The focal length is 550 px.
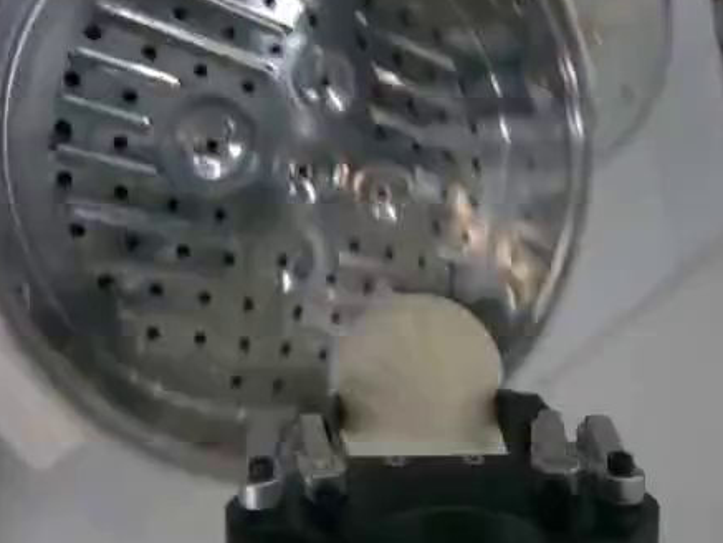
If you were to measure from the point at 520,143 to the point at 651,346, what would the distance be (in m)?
0.357

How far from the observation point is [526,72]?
0.321 meters

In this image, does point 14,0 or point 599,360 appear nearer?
point 14,0

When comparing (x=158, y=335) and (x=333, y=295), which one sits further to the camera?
(x=333, y=295)

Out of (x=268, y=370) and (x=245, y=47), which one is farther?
(x=268, y=370)

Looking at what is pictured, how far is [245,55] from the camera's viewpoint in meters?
0.290

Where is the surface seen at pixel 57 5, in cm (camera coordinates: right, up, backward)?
(-13.1, 11.4, -24.6)

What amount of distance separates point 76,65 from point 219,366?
0.166 meters

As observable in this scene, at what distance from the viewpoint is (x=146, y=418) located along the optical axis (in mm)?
236

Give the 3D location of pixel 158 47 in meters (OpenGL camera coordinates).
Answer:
(-0.098, 0.108, -0.273)

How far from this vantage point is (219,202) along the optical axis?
0.297 m

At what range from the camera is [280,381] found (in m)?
0.334

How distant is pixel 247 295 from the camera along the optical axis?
0.313 meters

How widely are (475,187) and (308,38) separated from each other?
13.7 centimetres

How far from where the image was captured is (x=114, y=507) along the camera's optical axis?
1.442ft

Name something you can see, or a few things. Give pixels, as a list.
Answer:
- bun [417, 368]

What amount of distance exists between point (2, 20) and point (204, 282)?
143 millimetres

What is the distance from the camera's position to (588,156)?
0.300 meters
